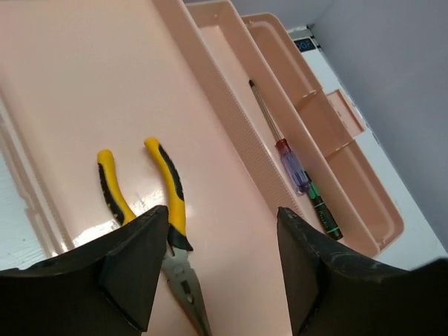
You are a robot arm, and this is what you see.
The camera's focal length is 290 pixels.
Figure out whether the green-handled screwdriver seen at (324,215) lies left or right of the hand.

right

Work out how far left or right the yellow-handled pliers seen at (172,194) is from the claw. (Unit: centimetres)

left: 4.2 centimetres

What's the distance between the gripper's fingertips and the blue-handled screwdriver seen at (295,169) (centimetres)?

24.2 centimetres

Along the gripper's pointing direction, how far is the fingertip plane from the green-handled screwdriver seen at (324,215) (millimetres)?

118 millimetres

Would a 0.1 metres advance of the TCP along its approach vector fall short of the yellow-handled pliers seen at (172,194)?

no

